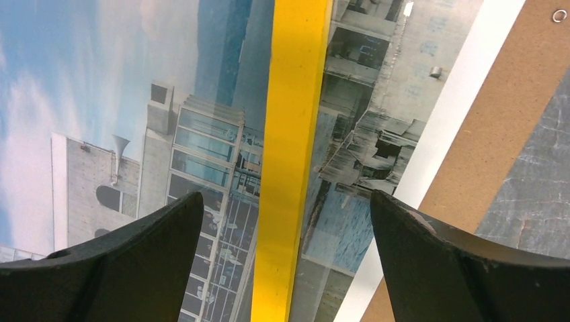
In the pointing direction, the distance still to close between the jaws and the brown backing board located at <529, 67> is 2.5 centimeters.
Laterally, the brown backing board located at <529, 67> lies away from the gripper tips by 10.1 centimeters right.
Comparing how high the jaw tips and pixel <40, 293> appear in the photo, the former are higher.
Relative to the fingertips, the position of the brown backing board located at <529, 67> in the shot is higher.
